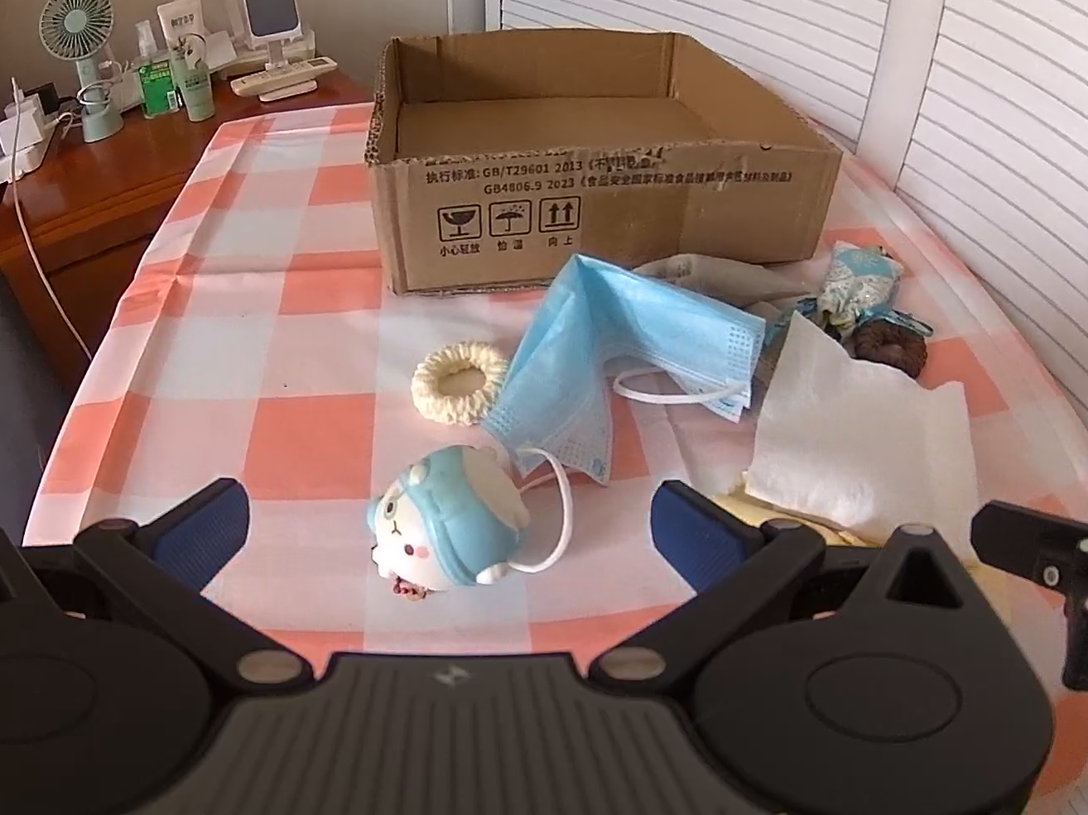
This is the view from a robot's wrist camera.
**Width of the plush toy please. Measure in cm.**
5.1 cm.

**how far is the plush toy at (446, 529) from the cardboard box at (591, 231) in real life
Measure in cm.**
17.4 cm.

**How far from the cream scrunchie at (459, 381) is the blue face mask at (616, 347)? Measure in cm.**
7.0 cm.

**Which is farther away in this picture, the cardboard box or the plush toy?**
The cardboard box.

